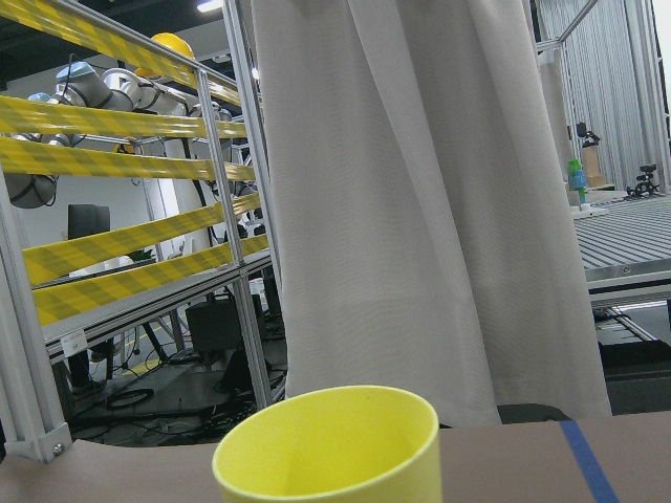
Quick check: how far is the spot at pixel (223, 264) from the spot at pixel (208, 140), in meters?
0.55 meters
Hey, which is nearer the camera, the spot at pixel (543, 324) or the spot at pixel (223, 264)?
Closer: the spot at pixel (543, 324)
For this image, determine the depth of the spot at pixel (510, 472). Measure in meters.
Close to 0.28 meters.
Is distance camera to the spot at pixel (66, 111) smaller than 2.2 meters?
yes
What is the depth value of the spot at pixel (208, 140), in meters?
Close to 2.13 meters.
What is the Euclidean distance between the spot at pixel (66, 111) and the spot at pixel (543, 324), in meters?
1.36 meters
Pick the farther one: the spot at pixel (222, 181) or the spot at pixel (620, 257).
I'd go with the spot at pixel (222, 181).
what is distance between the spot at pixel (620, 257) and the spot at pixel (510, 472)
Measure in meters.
Around 0.76 meters, point to point.
